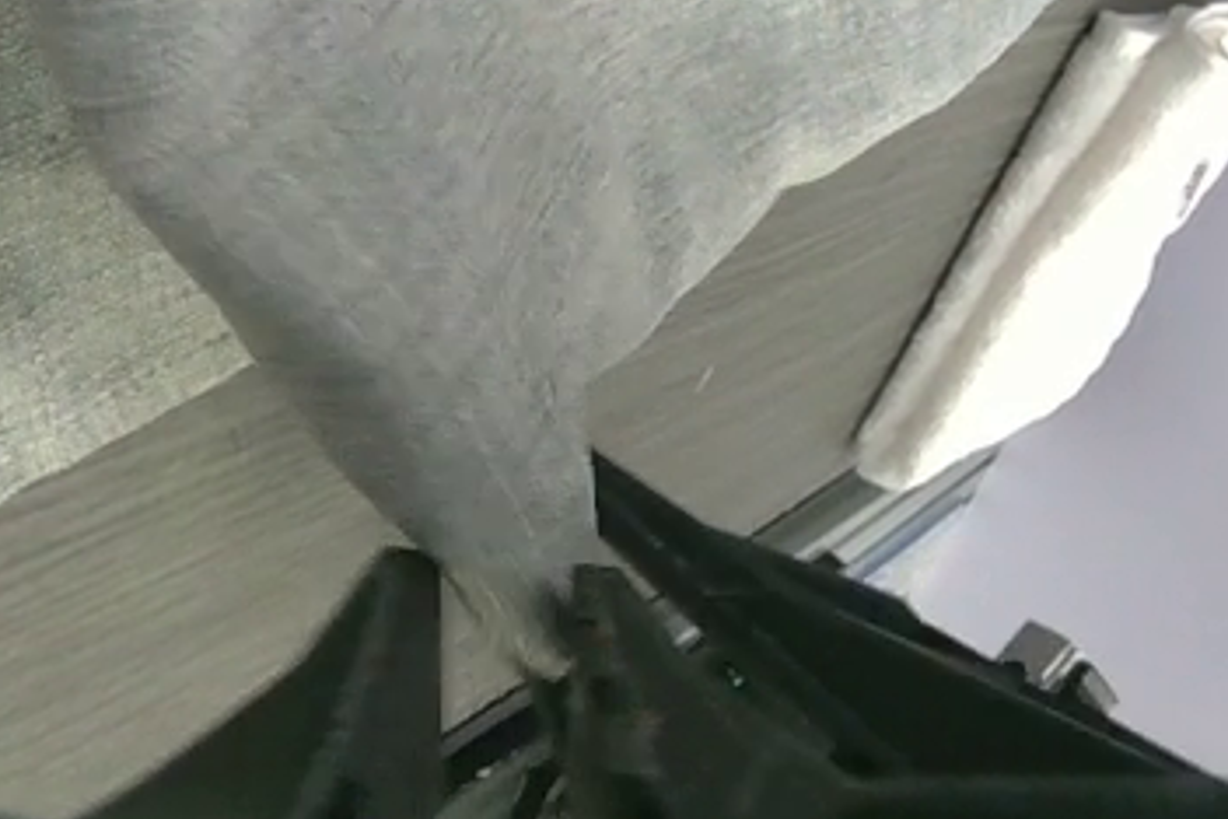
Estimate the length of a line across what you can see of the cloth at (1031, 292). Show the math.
True size ≈ 19.4 cm
Endpoints: (900, 487), (1225, 5)
Size in the image = √((1225 − 900)² + (487 − 5)²) = 581 px
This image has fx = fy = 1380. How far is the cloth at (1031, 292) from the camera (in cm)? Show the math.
Distance from the camera = focal length × true size / size in the image = 1380 × 19.4 / 581 = 46.1 cm
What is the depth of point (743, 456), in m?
0.419
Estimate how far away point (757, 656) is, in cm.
16.1
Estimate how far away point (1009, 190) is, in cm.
44.3
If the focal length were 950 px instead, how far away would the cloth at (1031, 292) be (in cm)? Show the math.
Distance from the camera = focal length × true size / size in the image = 950 × 19.4 / 581 = 31.7 cm
